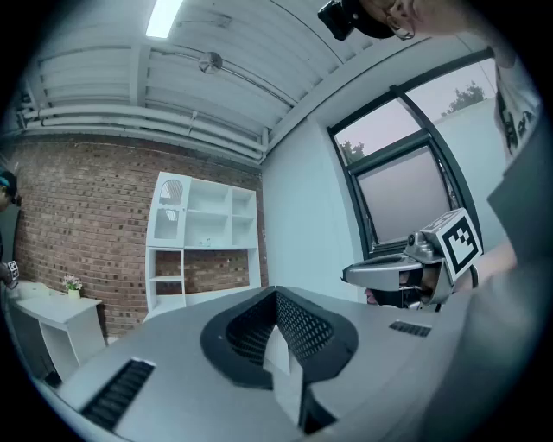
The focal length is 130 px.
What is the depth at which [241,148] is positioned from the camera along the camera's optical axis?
1.536 meters

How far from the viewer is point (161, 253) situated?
3.238ft

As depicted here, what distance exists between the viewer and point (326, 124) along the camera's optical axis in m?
1.352

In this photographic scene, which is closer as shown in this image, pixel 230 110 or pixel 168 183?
pixel 168 183

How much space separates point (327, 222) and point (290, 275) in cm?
71.1

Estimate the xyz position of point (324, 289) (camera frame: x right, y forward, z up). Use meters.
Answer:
(0.423, 1.047, -0.610)

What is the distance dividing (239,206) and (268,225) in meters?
0.465

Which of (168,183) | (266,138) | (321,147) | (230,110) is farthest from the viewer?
(266,138)

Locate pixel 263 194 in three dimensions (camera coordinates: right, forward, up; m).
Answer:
(-0.193, 1.920, 0.401)

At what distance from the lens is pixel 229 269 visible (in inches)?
54.48

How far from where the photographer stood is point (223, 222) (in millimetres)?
1346

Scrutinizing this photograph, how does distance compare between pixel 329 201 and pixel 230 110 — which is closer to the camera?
pixel 329 201

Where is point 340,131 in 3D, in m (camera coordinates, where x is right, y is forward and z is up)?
(0.771, 1.298, 1.085)

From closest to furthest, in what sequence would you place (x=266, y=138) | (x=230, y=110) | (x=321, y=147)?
(x=321, y=147) → (x=230, y=110) → (x=266, y=138)

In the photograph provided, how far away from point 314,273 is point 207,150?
6.412 ft

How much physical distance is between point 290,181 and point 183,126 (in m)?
1.429

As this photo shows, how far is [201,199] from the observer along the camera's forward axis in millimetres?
1285

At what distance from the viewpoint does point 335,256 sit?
1012 mm

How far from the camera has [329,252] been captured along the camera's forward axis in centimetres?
105.8

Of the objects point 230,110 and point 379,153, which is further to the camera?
point 230,110

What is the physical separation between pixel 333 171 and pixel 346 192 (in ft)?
0.743

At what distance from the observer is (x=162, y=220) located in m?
0.842

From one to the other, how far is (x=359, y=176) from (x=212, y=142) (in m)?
1.715
